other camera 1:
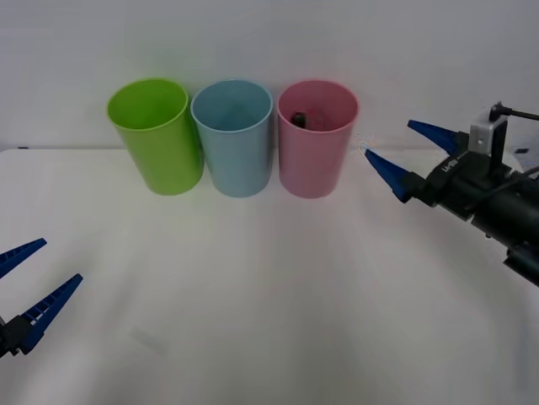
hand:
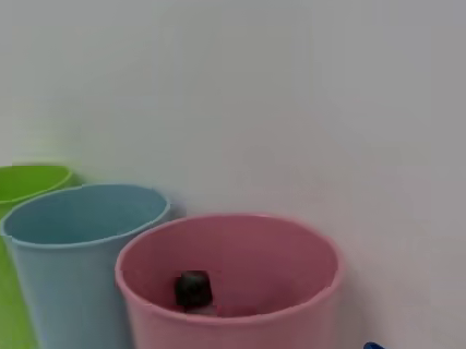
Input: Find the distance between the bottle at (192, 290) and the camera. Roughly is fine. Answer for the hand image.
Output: ~40 cm
